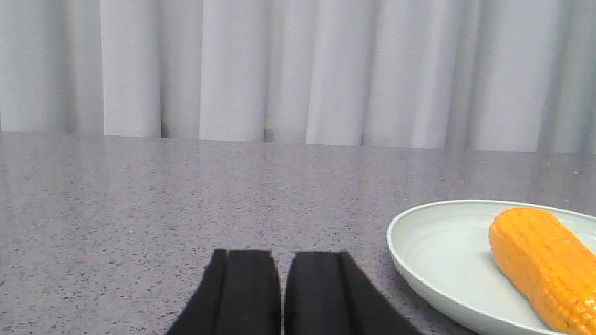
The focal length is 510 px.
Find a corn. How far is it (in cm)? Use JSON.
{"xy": [568, 285], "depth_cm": 28.7}
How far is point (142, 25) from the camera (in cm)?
69.3
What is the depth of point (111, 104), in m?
0.73
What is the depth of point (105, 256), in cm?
37.0
